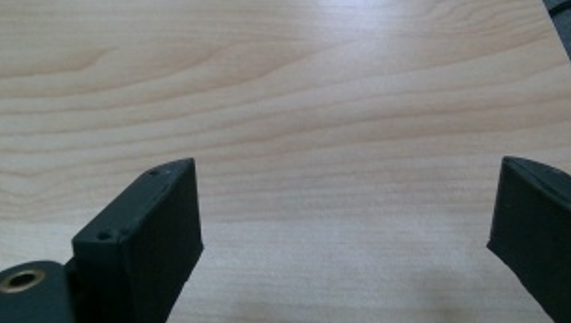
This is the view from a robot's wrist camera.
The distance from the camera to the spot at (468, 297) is 11.8cm.
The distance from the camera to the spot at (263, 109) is 16.3cm.
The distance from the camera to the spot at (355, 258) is 12.8cm.
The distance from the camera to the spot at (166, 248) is 8.1cm.
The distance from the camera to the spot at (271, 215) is 13.8cm.
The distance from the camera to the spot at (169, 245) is 8.3cm.
